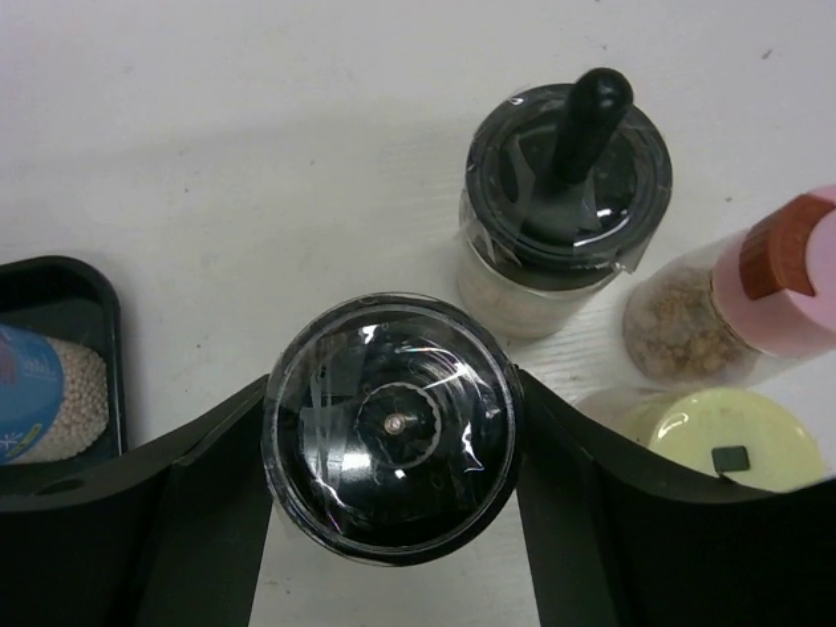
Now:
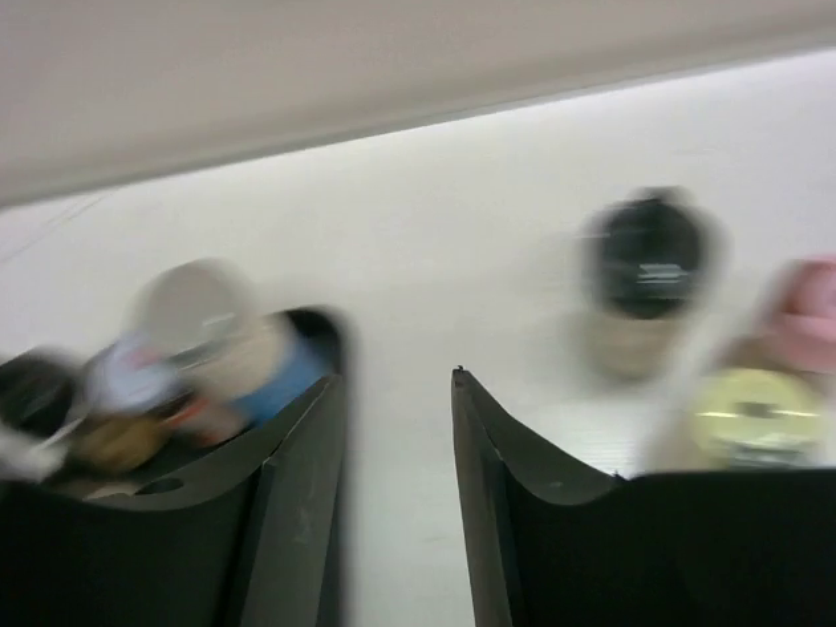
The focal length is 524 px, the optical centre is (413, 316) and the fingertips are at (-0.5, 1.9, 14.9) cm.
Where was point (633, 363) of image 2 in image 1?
[534, 327]
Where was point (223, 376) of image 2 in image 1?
out of view
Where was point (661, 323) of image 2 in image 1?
[581, 291]
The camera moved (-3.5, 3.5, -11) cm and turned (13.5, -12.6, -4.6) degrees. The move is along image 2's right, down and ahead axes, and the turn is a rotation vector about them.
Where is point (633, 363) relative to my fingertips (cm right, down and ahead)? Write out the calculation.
Match in image 1: (534, 327)
Lens distortion: small
Without the rotation = (534, 327) rotated by (-13.5, 12.6, 4.6) degrees = (665, 476)
Shift in y = 476 - 363 = 113 px
Pixels from centre = 476 - 316 = 160 px
Depth = (focal length × move down - pixels from centre × move ahead) / shift = (524 × 3.5 - 160 × (-11)) / 113 = (1834 - (-1760)) / 113 = 3594 / 113 = 31.8 cm
Right of the camera = (x - centre x) × depth / focal length = (633 - 413) × 31.8 / 524 = 13.4 cm
Down from the camera = (y - centre y) × depth / focal length = (363 - 316) × 31.8 / 524 = 2.9 cm
Offset = (right, down, depth) - fingertips = (13.4, 2.9, 31.8) - (-0.5, 1.9, 14.9) = (13.9, 1.0, 16.9) cm
Would the fingertips close on that exact spot? no
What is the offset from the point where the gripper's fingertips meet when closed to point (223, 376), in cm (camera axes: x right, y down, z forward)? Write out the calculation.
Match in image 1: out of view, so can't triangulate
Depth by eye ≈ 28.5 cm
Right of the camera = (x - centre x) × depth / focal length = (223 - 413) × 28.5 / 524 = -10.3 cm
Down from the camera = (y - centre y) × depth / focal length = (376 - 316) × 28.5 / 524 = 3.3 cm
Offset = (right, down, depth) - fingertips = (-10.3, 3.3, 28.5) - (-0.5, 1.9, 14.9) = (-9.8, 1.4, 13.6) cm
Would the fingertips close on that exact spot? no
